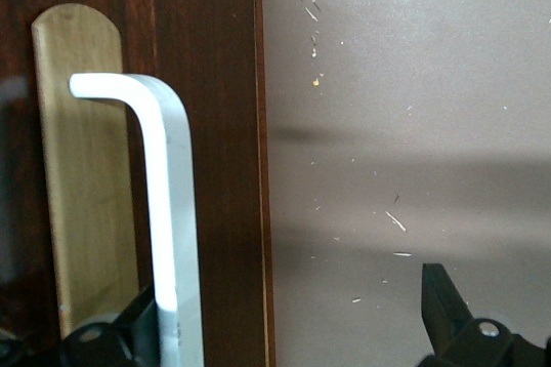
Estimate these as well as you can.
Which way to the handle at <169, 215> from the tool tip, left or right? I'd say left.
